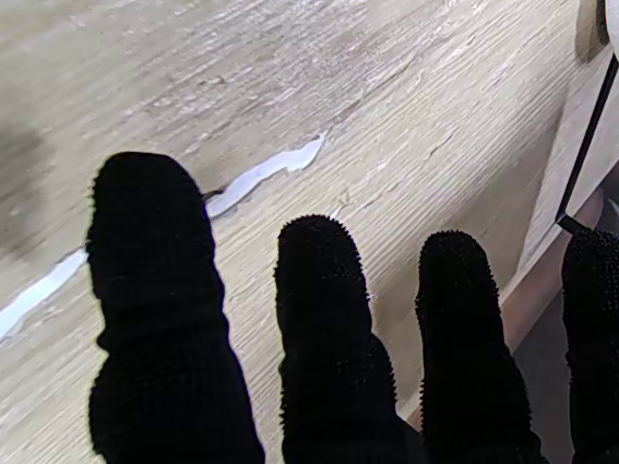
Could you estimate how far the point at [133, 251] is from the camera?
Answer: 8.9 centimeters.
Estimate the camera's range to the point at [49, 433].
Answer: 16.4 centimeters.
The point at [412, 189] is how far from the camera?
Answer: 23.9 centimeters.
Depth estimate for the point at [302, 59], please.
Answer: 14.9 centimeters.
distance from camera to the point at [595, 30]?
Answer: 29.3 centimeters.
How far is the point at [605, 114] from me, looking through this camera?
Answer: 40.6 centimeters.
